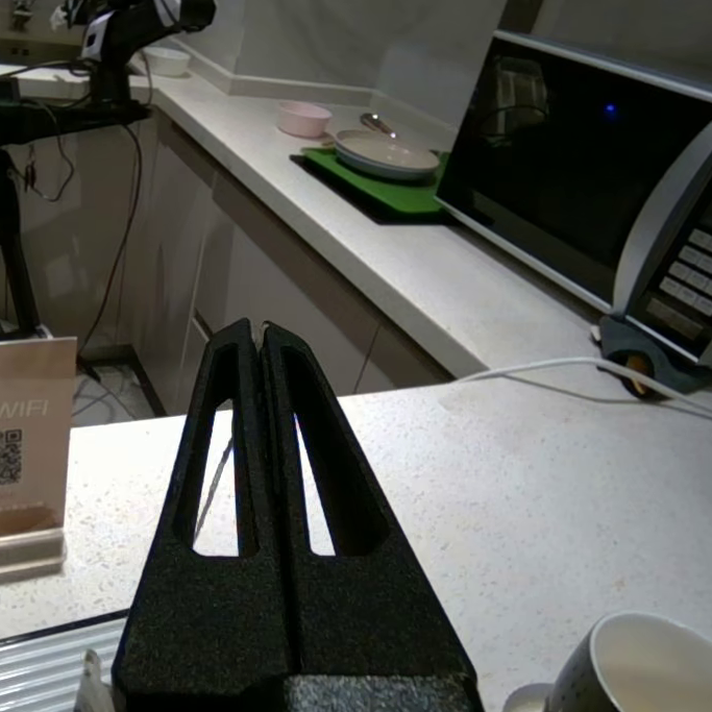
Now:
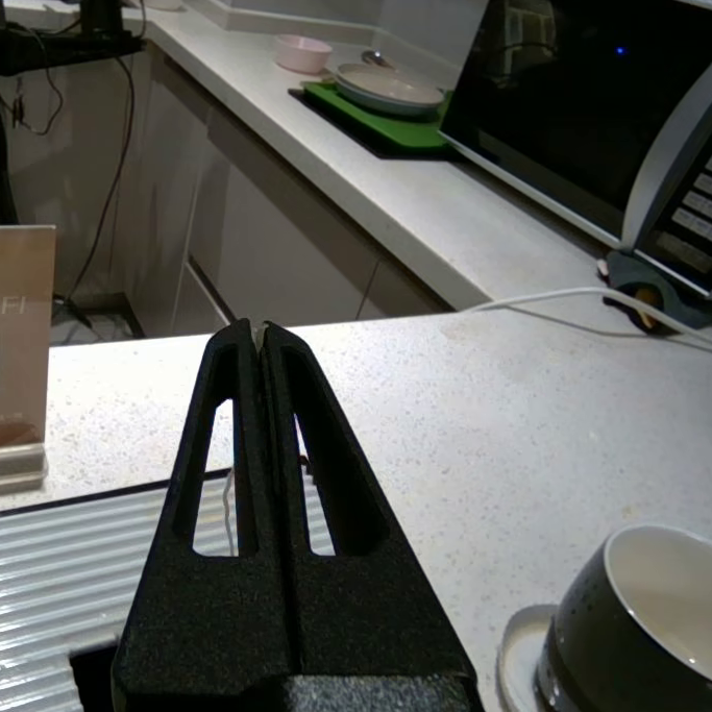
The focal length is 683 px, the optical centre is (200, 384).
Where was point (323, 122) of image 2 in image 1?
[323, 188]
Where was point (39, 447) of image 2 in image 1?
[58, 531]
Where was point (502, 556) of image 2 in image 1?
[500, 632]
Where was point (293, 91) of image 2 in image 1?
[294, 156]
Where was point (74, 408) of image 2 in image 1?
[90, 490]
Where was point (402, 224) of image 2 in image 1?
[401, 292]
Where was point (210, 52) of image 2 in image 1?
[214, 119]
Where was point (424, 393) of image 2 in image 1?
[424, 466]
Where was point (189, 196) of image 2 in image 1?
[195, 254]
